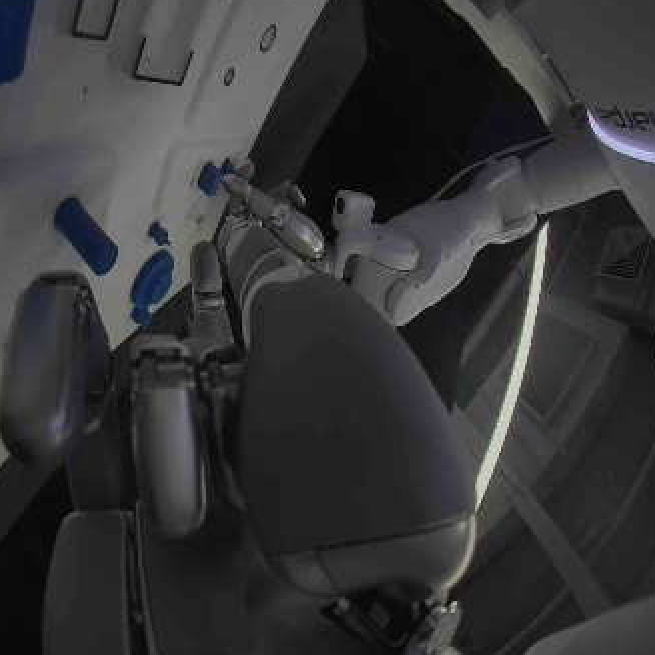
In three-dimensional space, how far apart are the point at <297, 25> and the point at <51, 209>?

25.8 centimeters.

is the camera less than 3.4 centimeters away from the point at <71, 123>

No.

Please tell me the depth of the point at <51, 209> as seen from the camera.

8.0 centimeters.

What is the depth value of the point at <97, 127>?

9.2 centimeters.

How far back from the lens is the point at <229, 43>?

14.1 centimeters.

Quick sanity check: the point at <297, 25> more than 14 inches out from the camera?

No.

